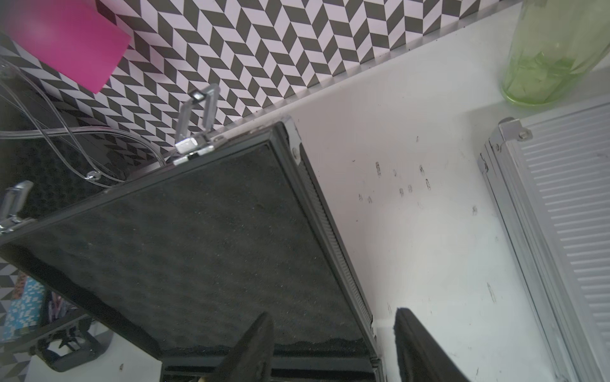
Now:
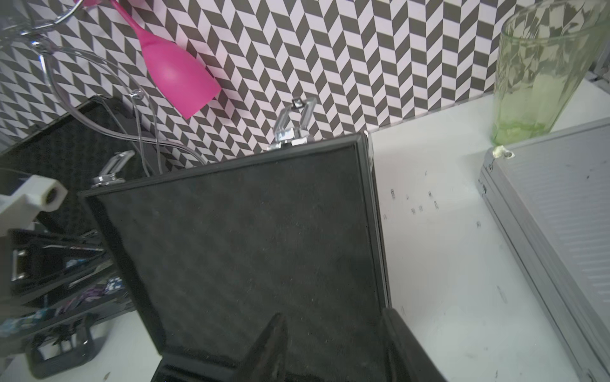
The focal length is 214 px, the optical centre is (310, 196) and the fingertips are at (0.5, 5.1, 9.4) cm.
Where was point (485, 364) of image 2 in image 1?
[467, 362]
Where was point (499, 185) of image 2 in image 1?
[504, 172]
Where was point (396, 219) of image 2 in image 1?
[383, 203]
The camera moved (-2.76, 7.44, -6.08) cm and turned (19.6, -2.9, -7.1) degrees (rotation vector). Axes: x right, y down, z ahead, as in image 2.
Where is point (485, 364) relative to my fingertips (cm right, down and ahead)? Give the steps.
In image 1: (467, 362)
Lens distortion: small
With the camera's turn undone = (467, 362) rotated by (-19.6, 2.9, 7.1) degrees = (532, 584)
Disparity in y = 584 - 364 = 220 px
Pixels from centre = 584 - 196 = 388 px
Depth = (focal length × move down - pixels from centre × move ahead) / disparity = (214 × 7.44 - 388 × (-6.08)) / 220 = (1592.16 - (-2359.04)) / 220 = 3951.2 / 220 = 18.0 cm
Right of the camera ≈ 14.8 cm
Down from the camera ≈ 13.2 cm
From the fingertips = (right, down, depth) - fingertips = (14.8, 13.2, 18.0) - (0.5, 5.1, 9.4) = (14.3, 8.1, 8.6) cm
Between the fingers? no
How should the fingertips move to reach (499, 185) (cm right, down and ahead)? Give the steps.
In image 1: (504, 172)
Lens distortion: small
With the camera's turn undone = (504, 172) rotated by (-19.6, 2.9, 7.1) degrees = (530, 274)
Disparity in y = 274 - 185 = 89 px
Pixels from centre = 274 - 196 = 78 px
Depth = (focal length × move down - pixels from centre × move ahead) / disparity = (214 × 7.44 - 78 × (-6.08)) / 89 = (1592.16 - (-474.24)) / 89 = 2066.4 / 89 = 23.2 cm
Right of the camera = (x - centre x) × depth / focal length = (499 - 310) × 23.2 / 214 = 20.5 cm
Down from the camera = (y - centre y) × depth / focal length = (185 - 196) × 23.2 / 214 = -1.2 cm
From the fingertips = (right, down, depth) - fingertips = (20.5, -1.2, 23.2) - (0.5, 5.1, 9.4) = (20.0, -6.3, 13.8) cm
Between the fingers? no
